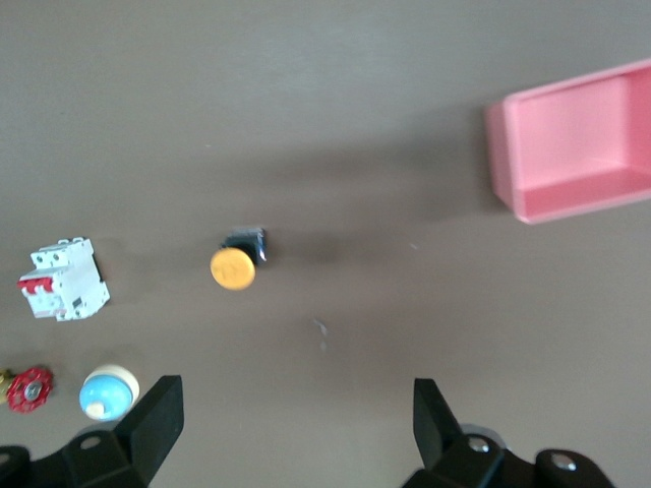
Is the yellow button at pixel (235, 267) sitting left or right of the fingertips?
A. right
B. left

B. left

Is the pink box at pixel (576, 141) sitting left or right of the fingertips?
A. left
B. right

B. right

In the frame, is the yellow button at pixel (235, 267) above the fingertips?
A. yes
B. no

A. yes

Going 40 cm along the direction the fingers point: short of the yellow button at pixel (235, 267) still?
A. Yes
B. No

B. No

